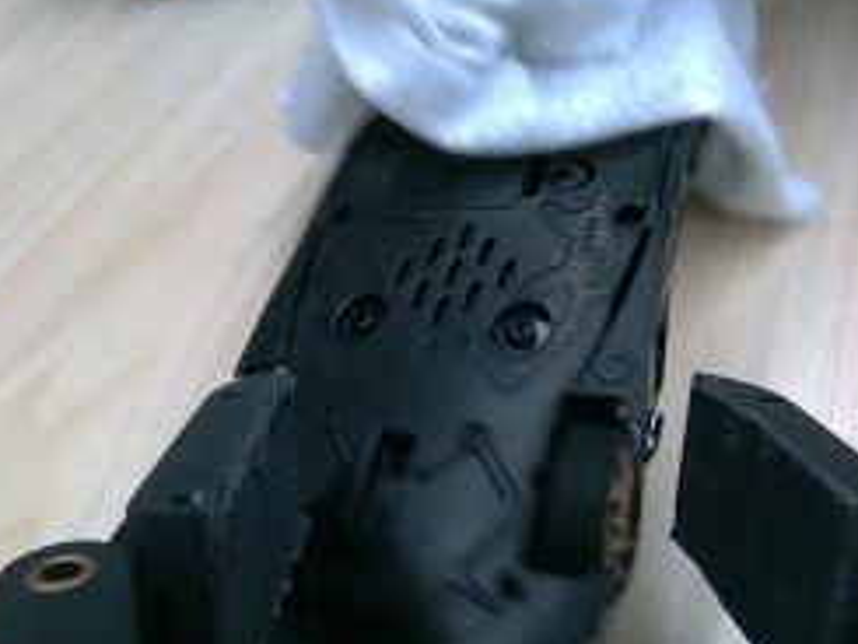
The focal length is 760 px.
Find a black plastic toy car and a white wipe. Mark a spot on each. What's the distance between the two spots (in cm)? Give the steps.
Black plastic toy car: at (464, 323), depth ≈ 10.2 cm
White wipe: at (520, 54), depth ≈ 13.5 cm
Offset in the image plane ≈ 5.2 cm
Depth offset = 13.5 − 10.2 = 3.3 cm
Distance = √(offset in the image plane² + depth offset²) = √(5.2² + 3.3²) = 6.2 cm
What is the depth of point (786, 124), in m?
0.183
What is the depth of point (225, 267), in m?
0.180
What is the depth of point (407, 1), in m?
0.125
